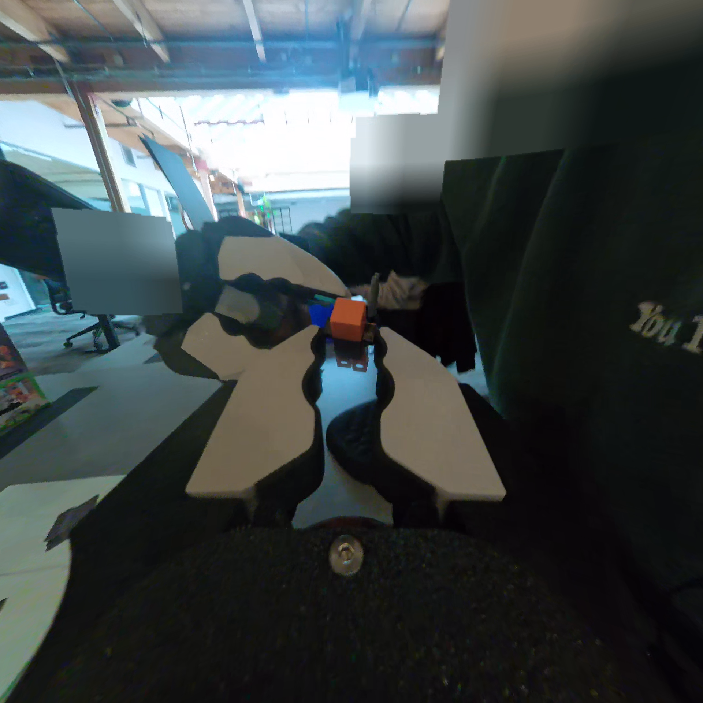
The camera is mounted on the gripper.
In this photo, of point (369,586) and point (539,285), the one closer to the camera is point (369,586).
Between point (15,637) and point (82,63), the object deeper in the scene is point (82,63).
The estimated depth of point (239,101) from the camera is 4.607 m.
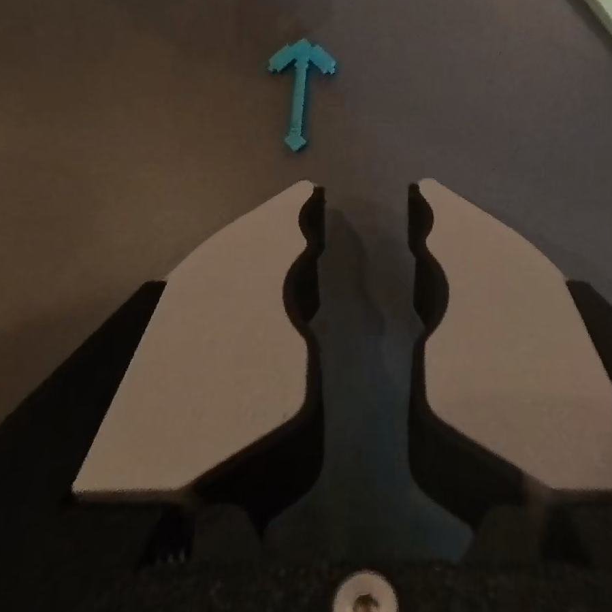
In this photo, of point (525,591) and point (335,288), the one closer to the camera is point (525,591).
The estimated depth of point (550,219) from the camera is 0.147 m.
